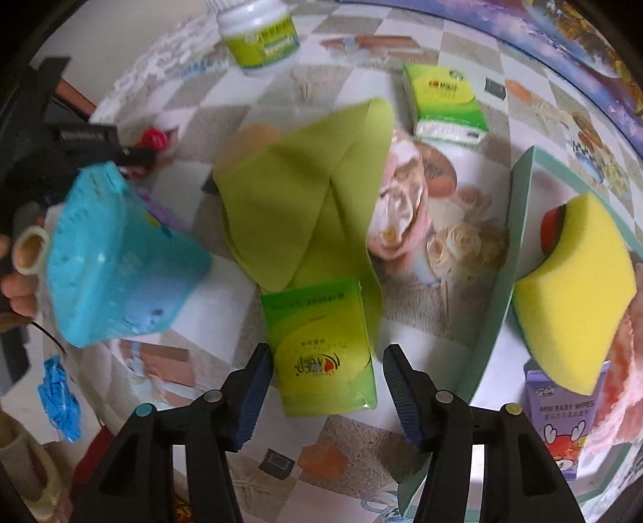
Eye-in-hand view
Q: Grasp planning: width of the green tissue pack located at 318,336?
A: 4.3 cm.
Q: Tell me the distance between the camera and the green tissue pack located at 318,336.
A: 10.6 cm.
